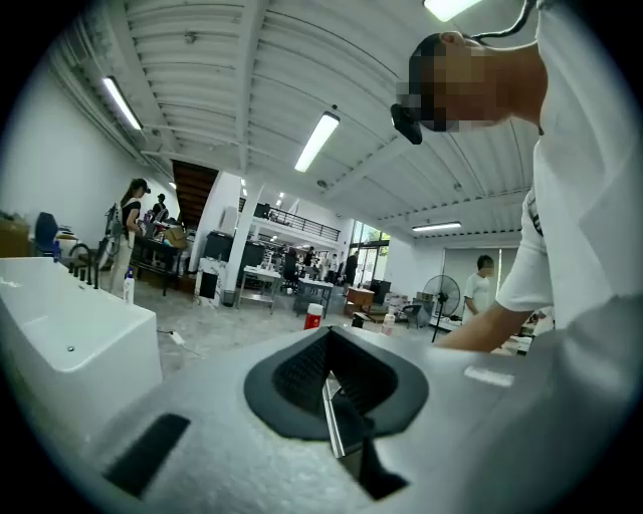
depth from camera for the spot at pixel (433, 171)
178.6 centimetres
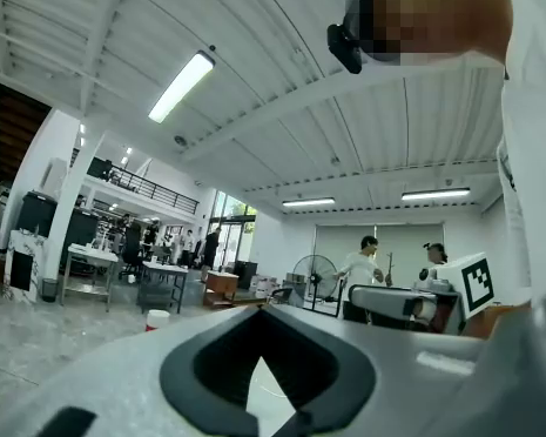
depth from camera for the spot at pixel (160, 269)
230.8 centimetres
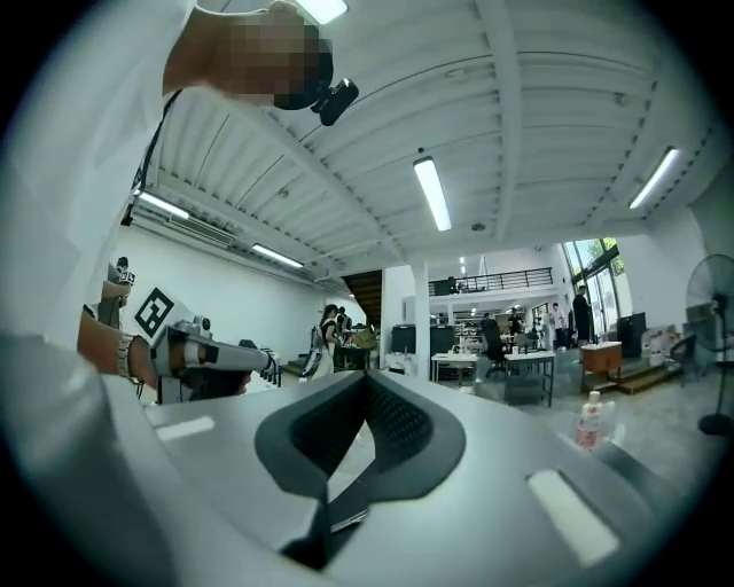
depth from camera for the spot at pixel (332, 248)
357.3 centimetres
